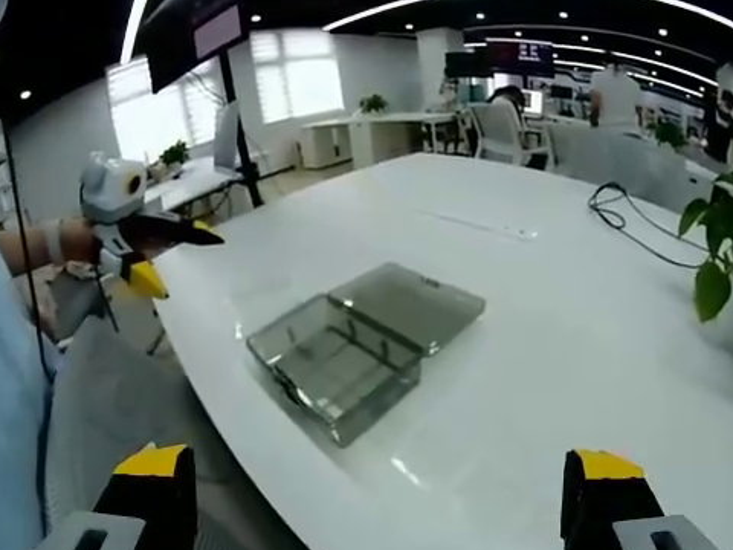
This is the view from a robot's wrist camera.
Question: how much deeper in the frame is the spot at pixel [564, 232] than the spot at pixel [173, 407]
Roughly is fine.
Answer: ~26 centimetres.

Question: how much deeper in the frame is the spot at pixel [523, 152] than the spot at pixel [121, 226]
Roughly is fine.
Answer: ~161 centimetres.

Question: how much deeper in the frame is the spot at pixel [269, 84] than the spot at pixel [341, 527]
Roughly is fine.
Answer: ~417 centimetres.

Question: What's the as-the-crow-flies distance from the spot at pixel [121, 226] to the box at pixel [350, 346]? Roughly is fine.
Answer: ~31 centimetres.

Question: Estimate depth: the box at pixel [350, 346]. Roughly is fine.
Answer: ~37 centimetres.

